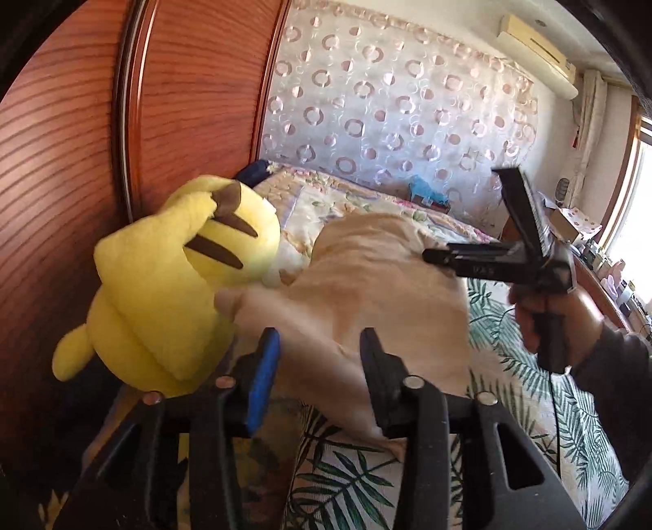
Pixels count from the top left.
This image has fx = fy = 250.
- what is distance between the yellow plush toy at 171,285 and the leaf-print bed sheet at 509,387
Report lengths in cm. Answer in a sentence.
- The 3D distance between the yellow plush toy at 171,285 and the leaf-print bed sheet at 509,387 comes to 35.3 centimeters.
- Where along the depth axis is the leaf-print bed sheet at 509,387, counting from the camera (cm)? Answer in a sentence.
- As far as I can tell, the leaf-print bed sheet at 509,387 is 17.4 centimeters from the camera.
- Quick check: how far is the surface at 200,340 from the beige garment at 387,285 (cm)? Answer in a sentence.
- Measured point to point, the surface at 200,340 and the beige garment at 387,285 are 19.7 centimeters apart.
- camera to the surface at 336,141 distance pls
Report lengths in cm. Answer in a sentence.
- The distance from the camera to the surface at 336,141 is 169.9 centimeters.
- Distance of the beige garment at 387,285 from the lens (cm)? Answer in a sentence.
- The beige garment at 387,285 has a depth from the camera of 20.9 centimeters.
